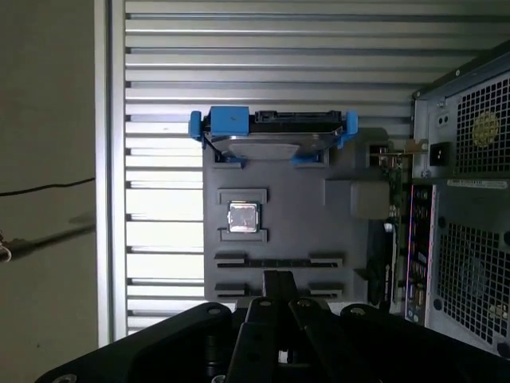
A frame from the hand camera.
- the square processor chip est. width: 35 mm
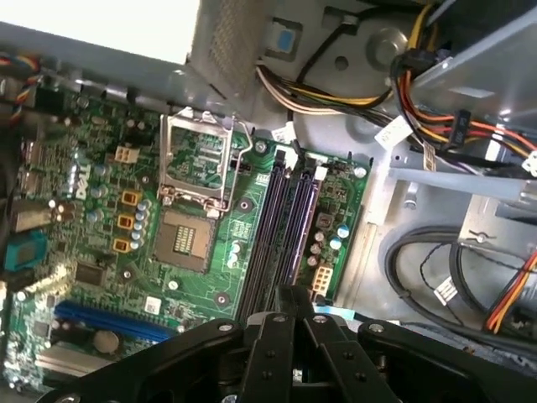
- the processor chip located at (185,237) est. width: 41 mm
